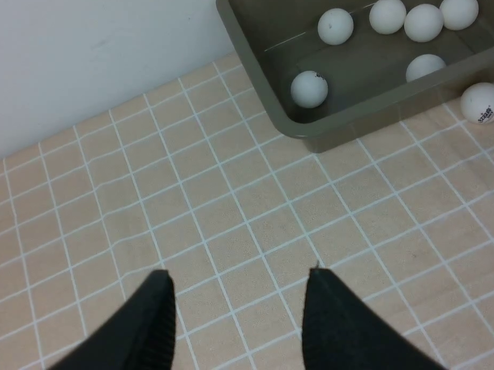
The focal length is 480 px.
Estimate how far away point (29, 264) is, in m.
0.525
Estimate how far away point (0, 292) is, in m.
0.516
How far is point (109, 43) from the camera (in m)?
0.541
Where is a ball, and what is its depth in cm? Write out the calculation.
Pixel: (481, 101)
Endpoints: (481, 82), (485, 123)
Size in pixels = sqrt((485 - 481)^2 + (123 - 82)^2) = 41 px
Physical size ≈ 3.9 cm
Depth = focal length * physical size / size in pixels = 480 * 3.9 / 41 = 45.7 cm
